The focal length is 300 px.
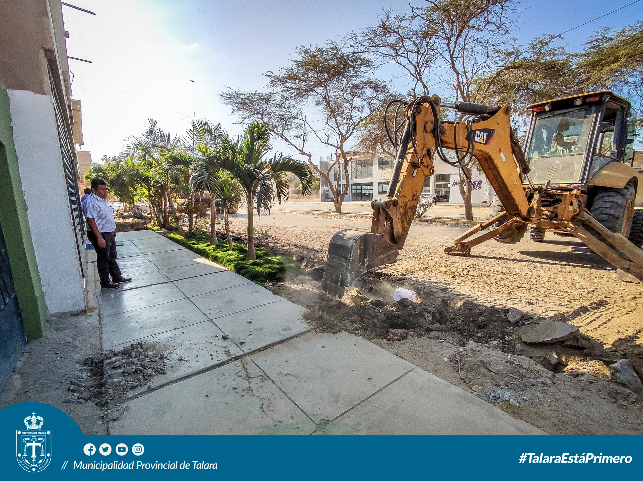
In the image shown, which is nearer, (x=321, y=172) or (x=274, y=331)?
(x=274, y=331)

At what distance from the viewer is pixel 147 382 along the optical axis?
103 inches

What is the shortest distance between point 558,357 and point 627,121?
5774 millimetres

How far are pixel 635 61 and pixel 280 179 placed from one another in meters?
13.3

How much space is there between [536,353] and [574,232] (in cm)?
319

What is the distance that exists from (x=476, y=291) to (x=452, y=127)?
2.46 meters

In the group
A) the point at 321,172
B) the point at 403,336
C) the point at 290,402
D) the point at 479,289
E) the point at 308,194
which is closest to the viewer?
the point at 290,402

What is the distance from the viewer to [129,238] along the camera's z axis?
1085cm

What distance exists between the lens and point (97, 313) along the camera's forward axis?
13.5 ft

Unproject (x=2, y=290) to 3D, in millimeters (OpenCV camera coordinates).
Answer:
(-2994, 473, 2836)

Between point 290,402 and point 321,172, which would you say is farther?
point 321,172

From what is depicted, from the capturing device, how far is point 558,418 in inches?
84.8

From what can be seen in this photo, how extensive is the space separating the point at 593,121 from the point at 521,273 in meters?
3.04

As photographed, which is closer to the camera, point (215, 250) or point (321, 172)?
point (215, 250)

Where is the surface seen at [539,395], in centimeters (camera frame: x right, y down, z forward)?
(173, 123, 240)

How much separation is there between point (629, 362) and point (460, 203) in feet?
102

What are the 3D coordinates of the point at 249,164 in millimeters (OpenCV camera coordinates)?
(-1426, -1512, 6004)

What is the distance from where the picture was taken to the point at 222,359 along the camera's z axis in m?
2.94

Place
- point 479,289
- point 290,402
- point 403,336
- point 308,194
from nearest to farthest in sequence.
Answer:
point 290,402
point 403,336
point 479,289
point 308,194

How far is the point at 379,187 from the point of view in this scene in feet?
136

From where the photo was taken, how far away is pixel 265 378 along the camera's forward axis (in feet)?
8.68

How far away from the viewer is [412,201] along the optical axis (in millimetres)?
3775

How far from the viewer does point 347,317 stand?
3775 millimetres
